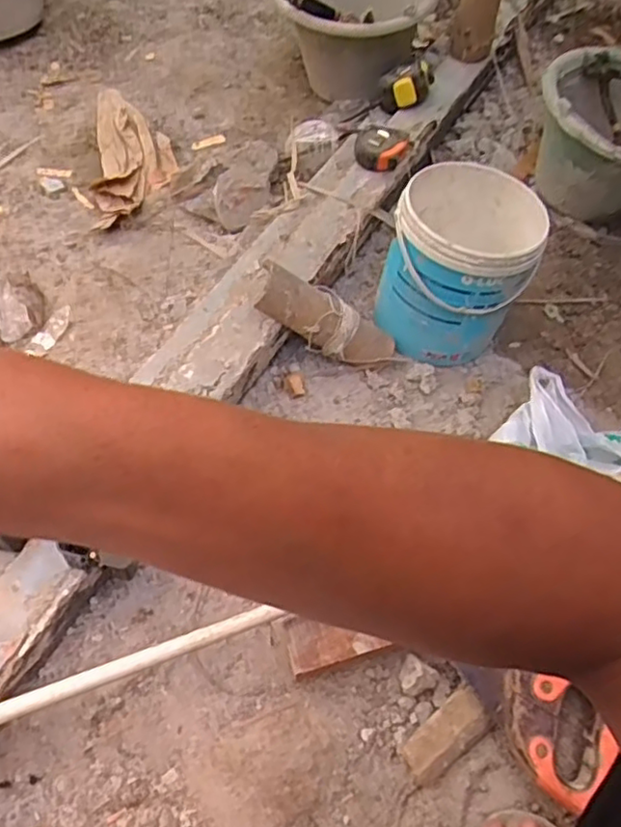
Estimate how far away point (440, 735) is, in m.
0.608
